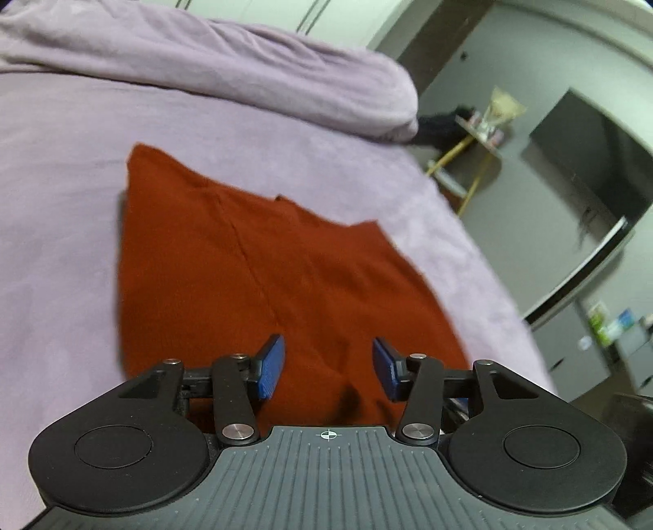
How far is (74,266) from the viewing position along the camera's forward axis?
173mm

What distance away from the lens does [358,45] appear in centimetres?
161.1

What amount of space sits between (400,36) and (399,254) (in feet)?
12.242

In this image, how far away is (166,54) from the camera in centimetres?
41.0

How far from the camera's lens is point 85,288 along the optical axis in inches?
6.70

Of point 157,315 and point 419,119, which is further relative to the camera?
point 419,119

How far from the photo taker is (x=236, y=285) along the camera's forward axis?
0.551 feet

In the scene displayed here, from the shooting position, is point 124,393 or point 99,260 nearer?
point 124,393

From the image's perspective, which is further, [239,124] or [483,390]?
[239,124]

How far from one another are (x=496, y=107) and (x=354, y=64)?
1.439m

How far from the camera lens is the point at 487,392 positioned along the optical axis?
0.072 meters

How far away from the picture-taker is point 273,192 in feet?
1.220

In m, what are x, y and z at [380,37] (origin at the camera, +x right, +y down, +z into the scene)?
(0.345, -1.548, 1.590)

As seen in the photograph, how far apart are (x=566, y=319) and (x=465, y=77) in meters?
2.217

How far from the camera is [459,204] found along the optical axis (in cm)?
205.3

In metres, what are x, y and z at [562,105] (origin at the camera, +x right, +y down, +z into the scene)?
(1.494, -1.044, 1.308)

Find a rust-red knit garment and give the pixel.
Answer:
[261, 261]

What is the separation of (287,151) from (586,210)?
1.770m
